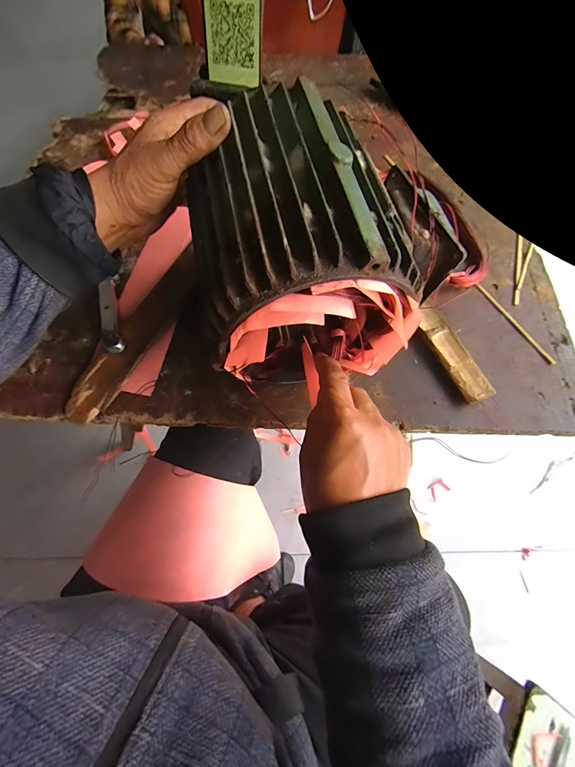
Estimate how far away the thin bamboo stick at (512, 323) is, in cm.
38.3
